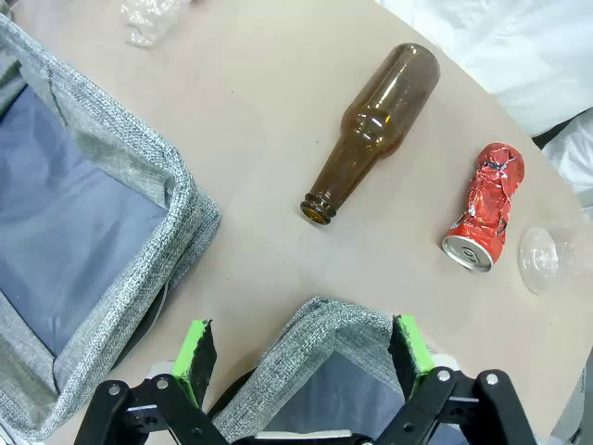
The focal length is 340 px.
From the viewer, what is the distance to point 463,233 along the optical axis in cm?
26.7

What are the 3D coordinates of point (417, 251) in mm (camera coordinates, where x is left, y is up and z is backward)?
(-109, -21, -290)

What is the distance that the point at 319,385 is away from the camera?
0.815ft

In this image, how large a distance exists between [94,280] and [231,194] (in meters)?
0.135

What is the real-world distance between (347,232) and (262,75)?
0.165 metres

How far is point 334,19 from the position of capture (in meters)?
0.317

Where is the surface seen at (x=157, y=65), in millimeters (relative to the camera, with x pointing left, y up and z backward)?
(135, 158, -278)

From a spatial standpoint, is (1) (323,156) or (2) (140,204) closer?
(2) (140,204)

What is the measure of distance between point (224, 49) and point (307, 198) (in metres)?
0.173

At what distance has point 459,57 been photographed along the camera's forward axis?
0.339 metres

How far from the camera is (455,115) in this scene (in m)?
0.324

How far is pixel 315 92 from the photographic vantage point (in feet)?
0.978

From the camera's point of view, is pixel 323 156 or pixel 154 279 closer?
pixel 154 279

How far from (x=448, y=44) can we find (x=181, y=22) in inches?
12.12

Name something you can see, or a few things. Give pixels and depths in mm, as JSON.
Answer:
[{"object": "brown bottle", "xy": [370, 129], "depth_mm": 253}, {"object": "red can", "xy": [484, 205], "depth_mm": 274}]

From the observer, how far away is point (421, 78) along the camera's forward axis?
0.877 ft

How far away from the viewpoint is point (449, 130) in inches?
12.53

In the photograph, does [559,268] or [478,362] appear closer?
[478,362]
